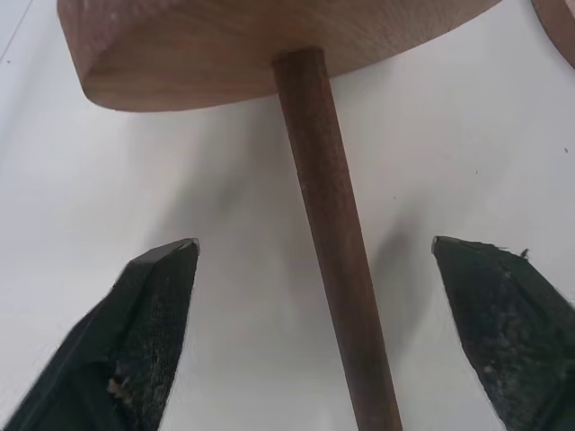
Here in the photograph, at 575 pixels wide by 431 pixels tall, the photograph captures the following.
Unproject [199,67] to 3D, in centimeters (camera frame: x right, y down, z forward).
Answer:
(-1.9, -3.3, 7.9)

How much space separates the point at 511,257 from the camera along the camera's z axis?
3.01 inches

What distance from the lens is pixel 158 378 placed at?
7.2cm

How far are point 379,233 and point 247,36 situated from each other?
3.36 inches

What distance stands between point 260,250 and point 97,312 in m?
0.073

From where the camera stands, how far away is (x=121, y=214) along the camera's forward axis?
141 millimetres

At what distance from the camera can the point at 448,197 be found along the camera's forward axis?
0.419ft

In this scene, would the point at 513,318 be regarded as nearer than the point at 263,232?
Yes

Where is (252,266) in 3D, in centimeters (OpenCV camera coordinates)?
(-1.3, 1.8, 13.2)

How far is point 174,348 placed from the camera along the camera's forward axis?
0.268 feet

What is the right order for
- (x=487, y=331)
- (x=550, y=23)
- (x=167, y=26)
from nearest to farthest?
(x=167, y=26)
(x=487, y=331)
(x=550, y=23)

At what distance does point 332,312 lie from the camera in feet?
0.307

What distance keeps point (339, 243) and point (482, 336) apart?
38mm

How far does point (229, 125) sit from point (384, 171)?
59 millimetres

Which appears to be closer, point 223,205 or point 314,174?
point 314,174

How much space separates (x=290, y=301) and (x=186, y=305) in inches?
1.88

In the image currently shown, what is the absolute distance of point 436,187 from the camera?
12.8cm

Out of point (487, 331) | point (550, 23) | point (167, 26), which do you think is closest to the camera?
point (167, 26)

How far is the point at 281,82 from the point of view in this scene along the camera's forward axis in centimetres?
8.5

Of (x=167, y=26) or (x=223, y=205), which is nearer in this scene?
(x=167, y=26)

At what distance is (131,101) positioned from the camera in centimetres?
9.2

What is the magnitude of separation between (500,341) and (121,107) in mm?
108

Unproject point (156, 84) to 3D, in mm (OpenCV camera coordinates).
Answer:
(-31, -31, 83)
